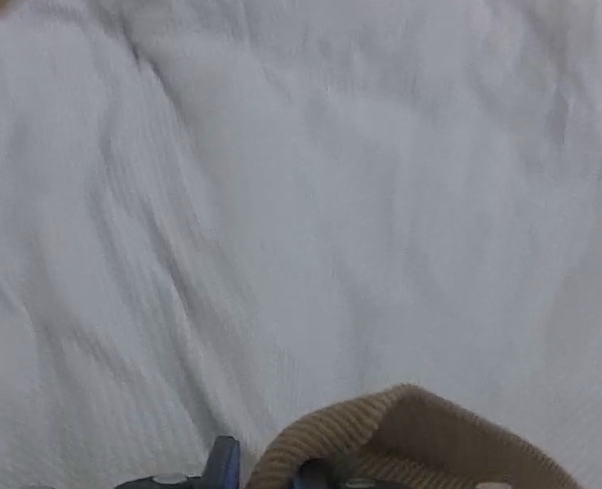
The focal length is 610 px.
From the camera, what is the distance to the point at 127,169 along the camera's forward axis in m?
0.41

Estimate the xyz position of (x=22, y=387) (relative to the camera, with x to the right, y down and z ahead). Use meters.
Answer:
(-0.135, 0.067, 0.271)

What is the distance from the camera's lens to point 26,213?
35.3 centimetres

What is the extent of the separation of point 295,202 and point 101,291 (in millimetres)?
142

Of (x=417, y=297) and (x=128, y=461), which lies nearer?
(x=128, y=461)

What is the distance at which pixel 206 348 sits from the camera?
307mm

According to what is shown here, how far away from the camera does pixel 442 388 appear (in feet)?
1.07

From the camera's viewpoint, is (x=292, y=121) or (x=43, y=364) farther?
(x=292, y=121)

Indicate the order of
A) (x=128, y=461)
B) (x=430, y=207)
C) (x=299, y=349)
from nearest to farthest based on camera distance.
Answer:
1. (x=128, y=461)
2. (x=299, y=349)
3. (x=430, y=207)

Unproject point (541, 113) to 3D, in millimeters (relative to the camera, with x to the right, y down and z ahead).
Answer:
(224, -126, 536)

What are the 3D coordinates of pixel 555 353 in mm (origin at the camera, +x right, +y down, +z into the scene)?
(162, 65, 362)

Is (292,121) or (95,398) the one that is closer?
(95,398)

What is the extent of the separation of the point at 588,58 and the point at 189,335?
48.7 centimetres

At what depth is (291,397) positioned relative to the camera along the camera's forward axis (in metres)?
0.30

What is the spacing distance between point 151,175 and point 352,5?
10.87 inches

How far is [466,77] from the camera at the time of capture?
0.55m

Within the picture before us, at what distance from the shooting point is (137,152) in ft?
1.39

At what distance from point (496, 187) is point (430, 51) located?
0.16 m

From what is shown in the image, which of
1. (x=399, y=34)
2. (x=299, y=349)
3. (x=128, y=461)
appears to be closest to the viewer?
(x=128, y=461)

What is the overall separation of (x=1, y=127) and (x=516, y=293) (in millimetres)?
383

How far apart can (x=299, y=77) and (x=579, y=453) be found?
0.36m

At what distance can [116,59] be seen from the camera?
519 mm

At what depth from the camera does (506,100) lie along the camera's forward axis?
0.54 metres
